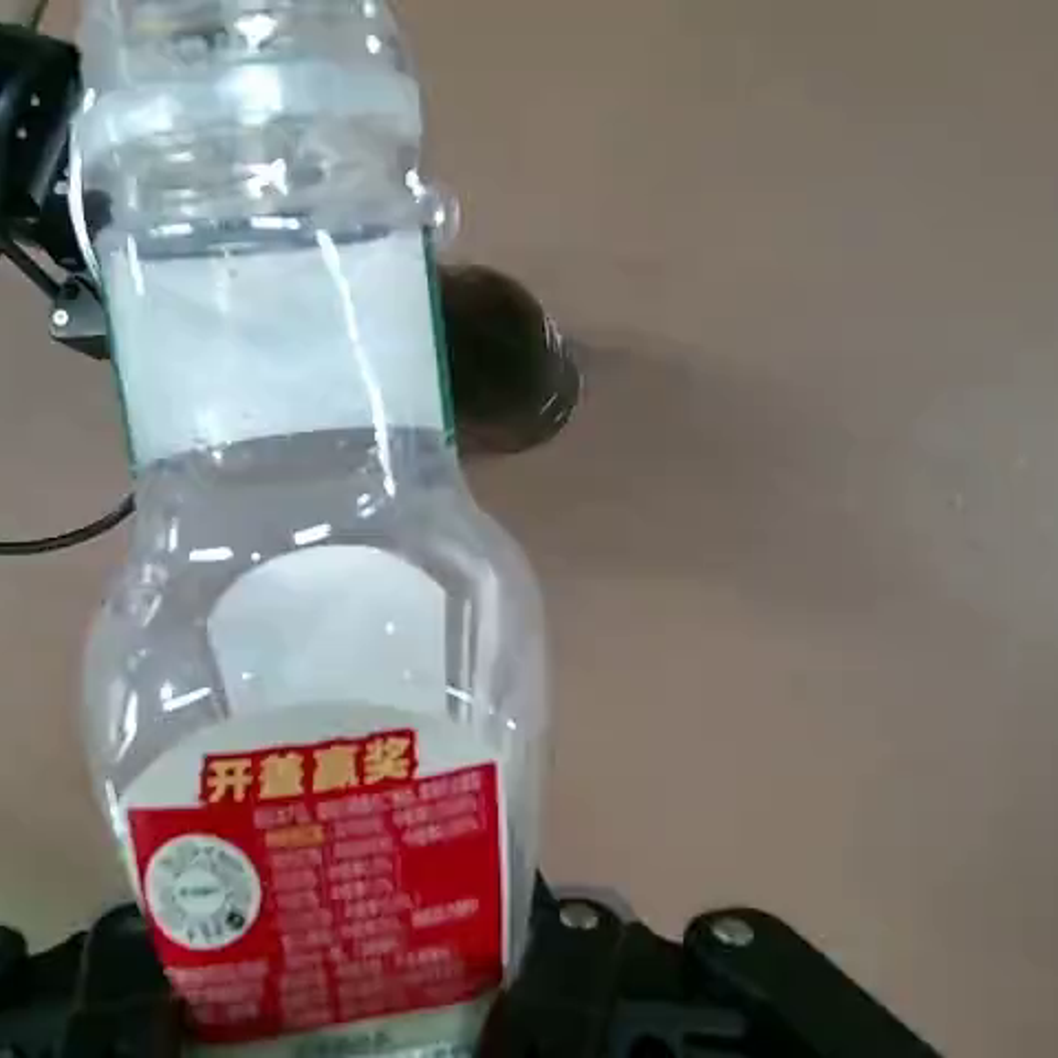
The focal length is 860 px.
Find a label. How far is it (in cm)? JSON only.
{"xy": [322, 893], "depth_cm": 9.0}
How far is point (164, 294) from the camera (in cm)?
9.2
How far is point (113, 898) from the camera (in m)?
0.670
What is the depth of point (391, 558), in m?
0.094
